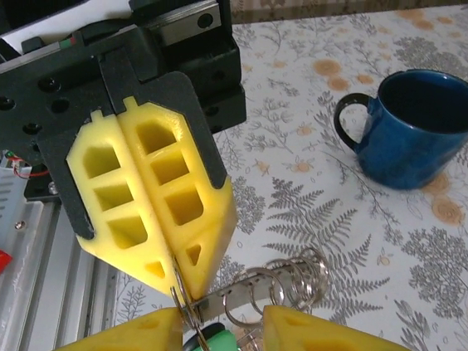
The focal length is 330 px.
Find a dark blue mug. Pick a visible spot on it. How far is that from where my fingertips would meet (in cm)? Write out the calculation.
Where the fingertips would meet: at (223, 322), depth ≈ 9.3 cm
Dark blue mug: at (426, 112), depth ≈ 32.5 cm
Ahead = object depth - fingertip depth = 32.5 - 9.3 = 23.2 cm
Right of the fingertips ≈ 20.9 cm
Down from the fingertips ≈ -12.3 cm
Total distance = √(ahead² + right² + down²) = √(23.2² + 20.9² + (-12.3)²) = 33.6 cm
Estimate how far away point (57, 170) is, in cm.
10.1
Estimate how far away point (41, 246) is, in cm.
31.2
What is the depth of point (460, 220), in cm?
30.8
